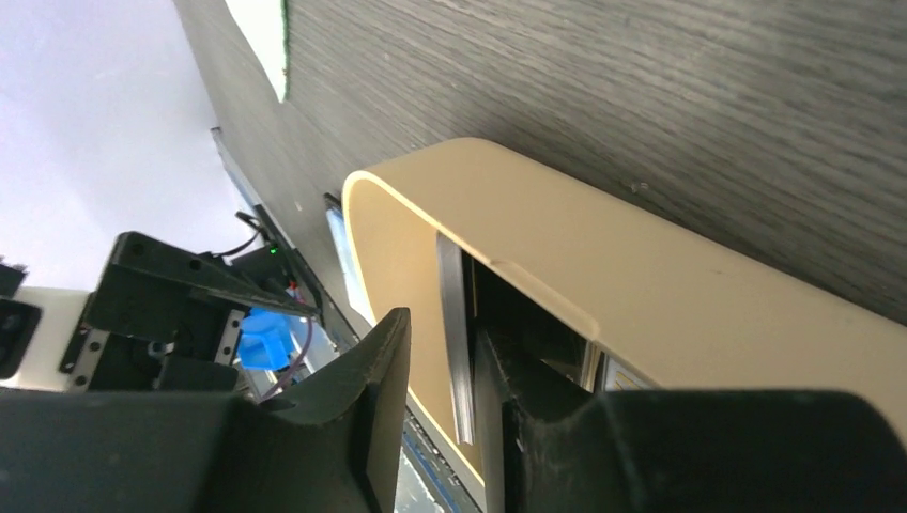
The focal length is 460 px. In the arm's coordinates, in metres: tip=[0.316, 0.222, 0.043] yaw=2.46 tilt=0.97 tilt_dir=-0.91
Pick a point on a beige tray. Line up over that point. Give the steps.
Beige tray: at (704, 320)
Spot straight below the gripper: (518, 277)
Offset right in the image ≈ 0.069 m
Offset up in the image ≈ 0.056 m (measured in the arm's xy plane; from this camera angle, the point appears below the landing spot)
Image right, in the arm's axes = (cos(yaw), sin(yaw)) = (cos(2.46), sin(2.46)) = (-0.777, 0.630)
Image up, in the arm's axes = (-sin(yaw), cos(yaw)) = (-0.630, -0.777)
Move = offset right * image right + offset up * image up = 0.069 * (-0.777, 0.630) + 0.056 * (-0.630, -0.777) = (-0.089, 0.000) m
Target = tip + move = (0.316, 0.222) + (-0.089, 0.000) = (0.227, 0.222) m
Distance to move = sqrt((-0.089)^2 + 0.000^2) = 0.089 m
Lined up to begin with (within 0.02 m)? 0.089 >= 0.02, so no
